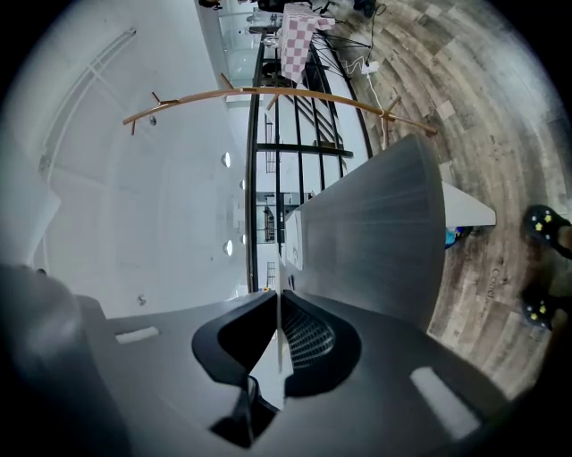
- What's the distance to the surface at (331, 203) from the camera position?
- About 0.21 metres
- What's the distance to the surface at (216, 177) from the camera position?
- About 4.61 metres
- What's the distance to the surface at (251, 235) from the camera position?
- About 0.93 metres
